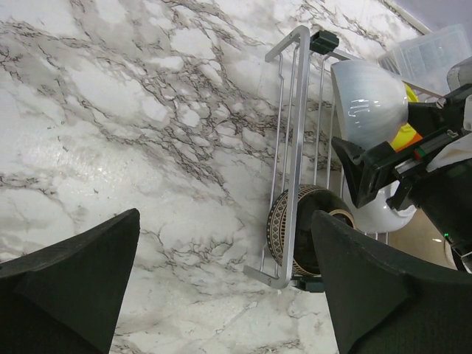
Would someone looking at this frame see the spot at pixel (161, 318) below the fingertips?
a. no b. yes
b
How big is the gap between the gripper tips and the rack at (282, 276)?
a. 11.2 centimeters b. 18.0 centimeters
b
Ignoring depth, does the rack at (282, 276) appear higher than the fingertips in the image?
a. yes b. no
b
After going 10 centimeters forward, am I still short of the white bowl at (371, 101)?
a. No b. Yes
b
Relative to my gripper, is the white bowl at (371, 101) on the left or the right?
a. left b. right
b
